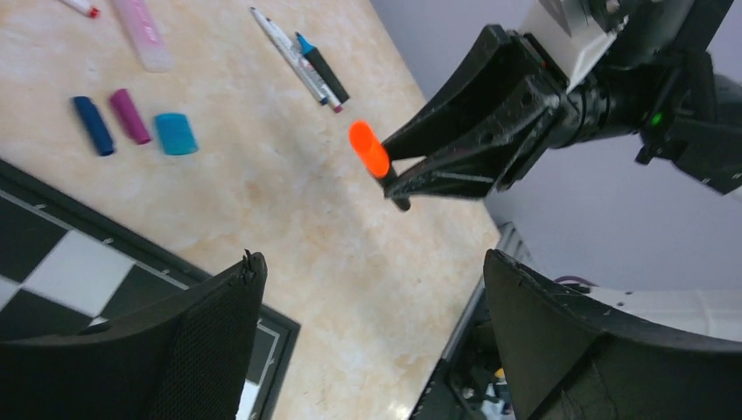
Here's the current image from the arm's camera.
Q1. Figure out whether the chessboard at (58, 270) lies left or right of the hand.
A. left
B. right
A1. A

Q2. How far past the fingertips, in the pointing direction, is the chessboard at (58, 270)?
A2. 2.0 cm

